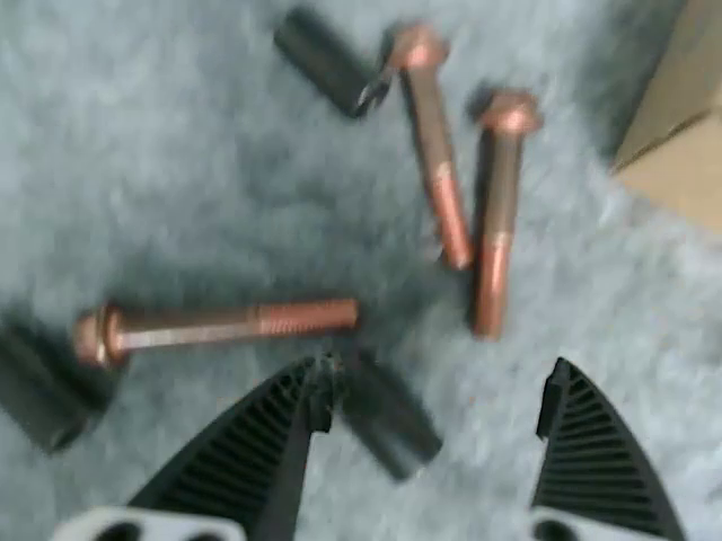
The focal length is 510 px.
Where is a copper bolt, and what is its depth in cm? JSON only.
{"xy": [512, 117], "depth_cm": 14.5}
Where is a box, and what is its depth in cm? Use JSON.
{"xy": [668, 162], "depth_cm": 13.2}
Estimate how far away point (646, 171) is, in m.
0.141
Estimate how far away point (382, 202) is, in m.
0.151
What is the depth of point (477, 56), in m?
0.161
